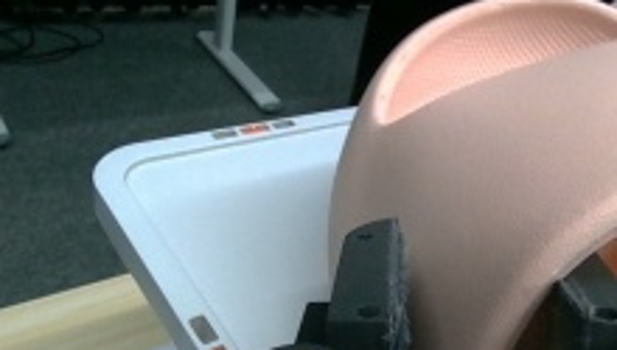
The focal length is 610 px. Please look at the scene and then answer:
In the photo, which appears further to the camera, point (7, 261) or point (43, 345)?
point (7, 261)

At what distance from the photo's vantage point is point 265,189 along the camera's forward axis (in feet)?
0.736

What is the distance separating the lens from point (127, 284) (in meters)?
0.432

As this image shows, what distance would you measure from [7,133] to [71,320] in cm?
133.2

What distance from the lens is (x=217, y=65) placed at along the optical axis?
84.17 inches

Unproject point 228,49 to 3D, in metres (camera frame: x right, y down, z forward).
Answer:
(-0.256, -0.418, 2.151)

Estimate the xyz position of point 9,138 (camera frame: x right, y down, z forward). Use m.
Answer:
(-0.717, -0.083, 1.629)

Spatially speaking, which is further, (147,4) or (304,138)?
(147,4)

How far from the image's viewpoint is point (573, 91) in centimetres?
9.8

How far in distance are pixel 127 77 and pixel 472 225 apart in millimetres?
1987

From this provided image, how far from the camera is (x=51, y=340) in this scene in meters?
0.382

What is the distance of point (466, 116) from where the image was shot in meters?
0.113

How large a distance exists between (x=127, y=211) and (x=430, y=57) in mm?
105

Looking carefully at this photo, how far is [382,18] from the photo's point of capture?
160.4cm

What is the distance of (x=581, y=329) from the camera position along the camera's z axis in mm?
67

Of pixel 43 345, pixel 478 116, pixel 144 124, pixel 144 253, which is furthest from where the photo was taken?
pixel 144 124

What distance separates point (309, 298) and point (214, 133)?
91 mm

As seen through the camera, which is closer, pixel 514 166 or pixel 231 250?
pixel 514 166

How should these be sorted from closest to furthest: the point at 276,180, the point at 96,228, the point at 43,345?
the point at 276,180 < the point at 43,345 < the point at 96,228

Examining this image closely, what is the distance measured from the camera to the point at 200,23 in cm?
237.4

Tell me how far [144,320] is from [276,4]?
7.431 ft

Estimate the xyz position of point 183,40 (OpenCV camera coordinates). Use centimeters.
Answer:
(-41.6, -45.8, 223.9)

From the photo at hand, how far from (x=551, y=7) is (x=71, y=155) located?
5.192 feet
